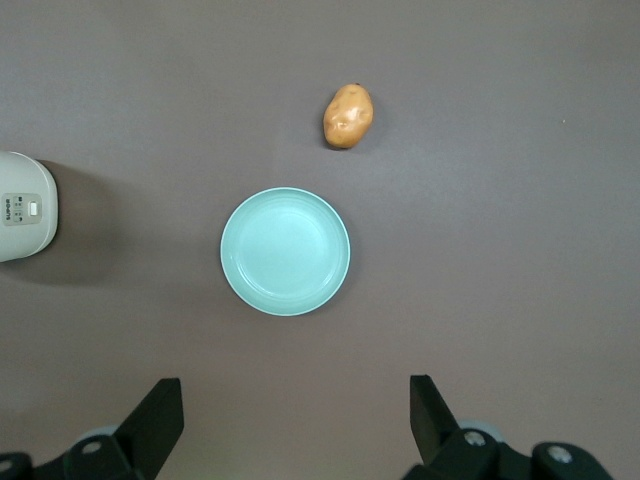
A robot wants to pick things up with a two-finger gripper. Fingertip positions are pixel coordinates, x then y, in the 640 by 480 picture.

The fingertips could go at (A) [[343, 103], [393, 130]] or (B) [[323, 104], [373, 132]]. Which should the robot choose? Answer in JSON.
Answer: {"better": "B", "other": "finger_hits_object"}

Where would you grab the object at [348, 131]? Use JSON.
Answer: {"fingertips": [[324, 102], [372, 135]]}

